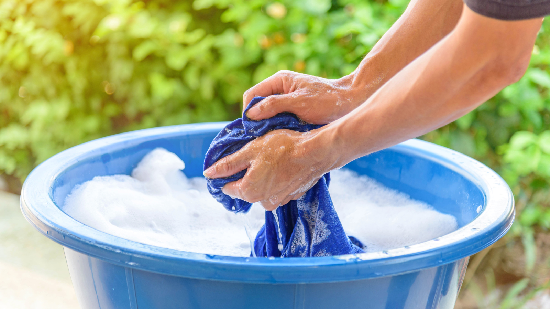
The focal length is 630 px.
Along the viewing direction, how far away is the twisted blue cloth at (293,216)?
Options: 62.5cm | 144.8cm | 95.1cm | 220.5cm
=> 95.1cm
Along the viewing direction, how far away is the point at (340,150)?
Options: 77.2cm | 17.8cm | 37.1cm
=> 77.2cm
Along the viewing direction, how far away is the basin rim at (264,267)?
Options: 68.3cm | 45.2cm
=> 68.3cm
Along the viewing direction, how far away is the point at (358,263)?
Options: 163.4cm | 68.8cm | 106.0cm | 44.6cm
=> 68.8cm
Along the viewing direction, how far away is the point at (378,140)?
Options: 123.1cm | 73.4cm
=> 73.4cm
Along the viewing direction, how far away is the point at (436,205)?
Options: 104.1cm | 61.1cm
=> 104.1cm
